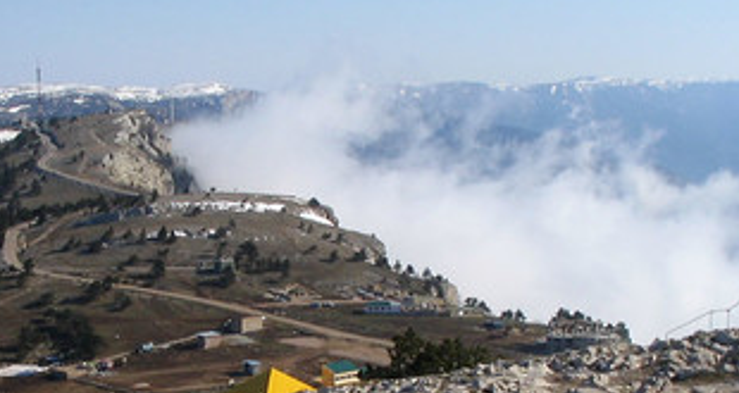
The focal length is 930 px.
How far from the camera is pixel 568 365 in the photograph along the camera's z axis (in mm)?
24864

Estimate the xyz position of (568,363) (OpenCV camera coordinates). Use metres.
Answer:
(5.23, 4.41, 25.47)

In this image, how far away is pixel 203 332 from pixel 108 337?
7.24 metres

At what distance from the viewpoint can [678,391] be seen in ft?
56.0

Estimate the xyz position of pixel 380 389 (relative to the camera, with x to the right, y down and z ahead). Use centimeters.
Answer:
(24, 507, 2489)

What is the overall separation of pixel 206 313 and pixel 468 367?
5064 centimetres

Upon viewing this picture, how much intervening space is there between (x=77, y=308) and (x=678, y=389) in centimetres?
6700

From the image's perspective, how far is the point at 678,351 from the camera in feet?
79.5

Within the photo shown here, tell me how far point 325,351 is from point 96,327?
19647 millimetres

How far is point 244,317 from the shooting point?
246ft

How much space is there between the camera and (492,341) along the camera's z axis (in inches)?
2780

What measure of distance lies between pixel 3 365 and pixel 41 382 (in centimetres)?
718

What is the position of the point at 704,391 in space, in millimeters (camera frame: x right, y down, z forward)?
(5817, 3400, 17006)

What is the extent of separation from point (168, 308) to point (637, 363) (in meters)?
60.8

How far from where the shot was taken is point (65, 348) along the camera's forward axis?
67110 mm

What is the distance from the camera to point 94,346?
65.5 metres

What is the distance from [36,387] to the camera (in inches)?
2198

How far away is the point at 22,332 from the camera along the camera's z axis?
68.4m
